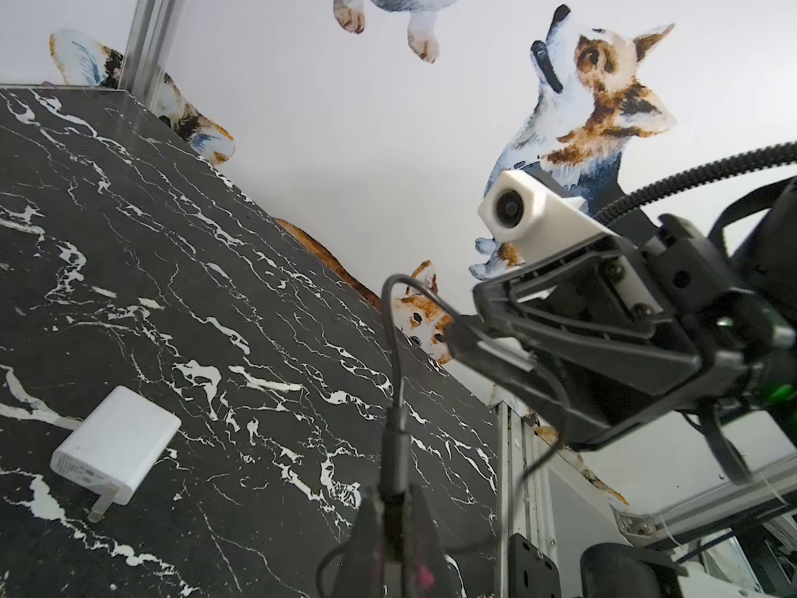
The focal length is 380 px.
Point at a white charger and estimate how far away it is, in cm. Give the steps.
Location: (110, 451)
Endpoints: (83, 420), (143, 478)
Apparent size = √((143 − 83)² + (478 − 420)²) = 83 px
True size ≈ 5.0 cm
Distance = focal length × true size ÷ apparent size = 380 × 5.0 ÷ 83 = 22.9 cm
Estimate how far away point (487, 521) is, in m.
0.431
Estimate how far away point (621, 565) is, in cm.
30.8
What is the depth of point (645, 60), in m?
0.413
